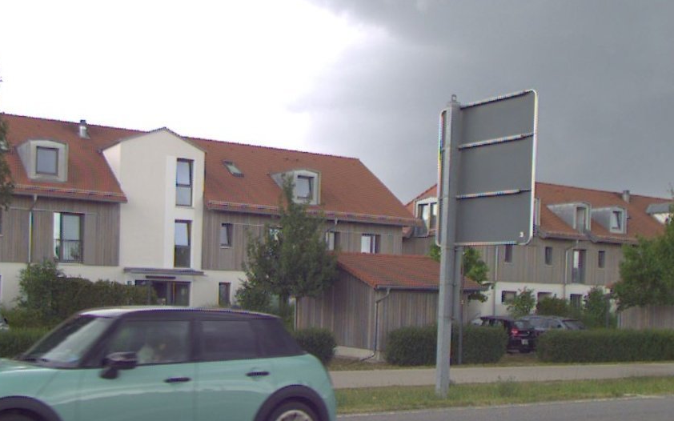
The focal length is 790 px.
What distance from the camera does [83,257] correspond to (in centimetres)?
3483

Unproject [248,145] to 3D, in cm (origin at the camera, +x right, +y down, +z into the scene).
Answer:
(-518, -360, 4596)

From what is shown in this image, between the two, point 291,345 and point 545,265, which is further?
point 545,265

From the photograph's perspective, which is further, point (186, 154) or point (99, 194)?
point (186, 154)

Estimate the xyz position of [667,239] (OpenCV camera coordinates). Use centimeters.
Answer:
(986, 93, 2528)

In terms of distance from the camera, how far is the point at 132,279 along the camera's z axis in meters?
33.6

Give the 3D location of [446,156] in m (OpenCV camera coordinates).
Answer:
(2.22, -1.04, 17.08)

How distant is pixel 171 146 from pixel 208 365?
32.3 meters

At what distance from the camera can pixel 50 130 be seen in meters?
38.1

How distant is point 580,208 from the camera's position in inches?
2213

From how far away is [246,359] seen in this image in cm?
695

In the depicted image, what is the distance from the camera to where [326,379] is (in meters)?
7.36

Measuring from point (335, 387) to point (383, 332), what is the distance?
1946 cm

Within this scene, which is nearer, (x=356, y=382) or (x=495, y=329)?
(x=356, y=382)

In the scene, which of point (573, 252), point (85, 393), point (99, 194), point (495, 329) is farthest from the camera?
point (573, 252)

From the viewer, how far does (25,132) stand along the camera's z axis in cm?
3379

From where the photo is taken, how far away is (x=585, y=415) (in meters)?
11.0

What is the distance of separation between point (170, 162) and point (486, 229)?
24.3 m

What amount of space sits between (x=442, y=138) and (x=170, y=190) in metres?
23.1

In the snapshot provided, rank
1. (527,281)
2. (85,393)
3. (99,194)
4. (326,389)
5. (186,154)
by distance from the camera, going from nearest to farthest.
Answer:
(85,393)
(326,389)
(99,194)
(186,154)
(527,281)

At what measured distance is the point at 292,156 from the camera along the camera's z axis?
154 ft

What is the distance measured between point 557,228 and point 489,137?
38636 mm

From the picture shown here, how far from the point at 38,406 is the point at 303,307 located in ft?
79.7
